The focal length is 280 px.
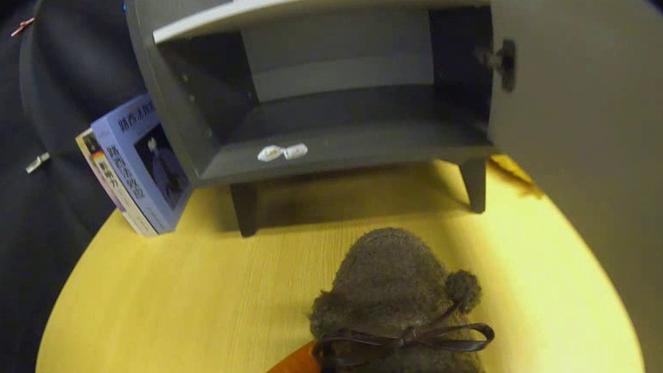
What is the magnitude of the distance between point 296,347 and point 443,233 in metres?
0.241

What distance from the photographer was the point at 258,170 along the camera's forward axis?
300 millimetres

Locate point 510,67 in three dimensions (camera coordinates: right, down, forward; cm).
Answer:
(15.9, -13.2, 20.0)

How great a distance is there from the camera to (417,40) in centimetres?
44.5

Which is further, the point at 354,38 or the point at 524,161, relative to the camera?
the point at 354,38

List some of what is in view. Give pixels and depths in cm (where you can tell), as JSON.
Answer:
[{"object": "fuzzy brown shoe", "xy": [399, 305]}, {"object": "shoe cabinet", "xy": [337, 149], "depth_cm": 30.5}]

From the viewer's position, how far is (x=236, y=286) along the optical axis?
1.068 feet

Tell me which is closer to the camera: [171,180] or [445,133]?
[445,133]

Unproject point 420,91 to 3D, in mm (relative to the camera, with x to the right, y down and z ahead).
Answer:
(152, -196, 458)

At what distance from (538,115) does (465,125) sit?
14.0 centimetres

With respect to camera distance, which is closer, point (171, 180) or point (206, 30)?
point (206, 30)

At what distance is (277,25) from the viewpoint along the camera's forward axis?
0.438 metres

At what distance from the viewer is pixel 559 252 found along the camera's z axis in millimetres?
271

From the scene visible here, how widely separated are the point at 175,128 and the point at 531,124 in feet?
1.119

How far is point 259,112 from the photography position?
47.6 centimetres

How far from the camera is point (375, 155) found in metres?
0.285

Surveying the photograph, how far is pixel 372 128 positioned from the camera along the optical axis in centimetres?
34.1

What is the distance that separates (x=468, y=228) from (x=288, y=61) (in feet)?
1.476
